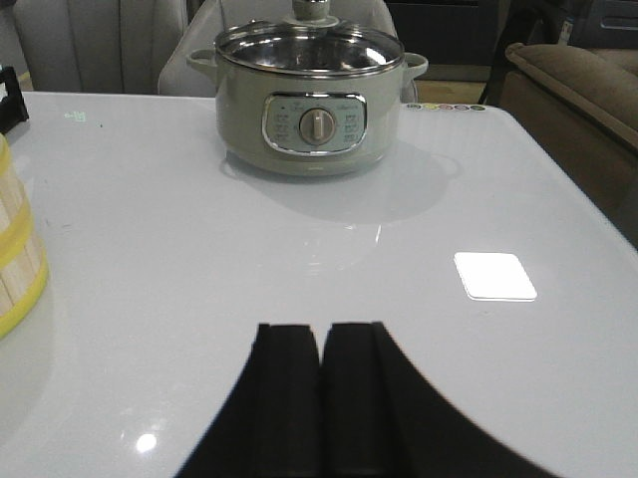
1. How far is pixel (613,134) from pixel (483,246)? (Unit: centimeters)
The real-world distance between pixel (613,134) and pixel (483,246) is approximately 83.2 cm.
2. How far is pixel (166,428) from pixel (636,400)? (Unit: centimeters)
The real-world distance between pixel (166,428) and pixel (636,400) is approximately 34.2 cm.
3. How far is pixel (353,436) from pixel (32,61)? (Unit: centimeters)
The real-world distance between pixel (353,436) and pixel (32,61) is approximately 158.7 cm.
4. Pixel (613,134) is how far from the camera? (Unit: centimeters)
Relative to the camera, pixel (613,134) sits at a depth of 114.0 cm.
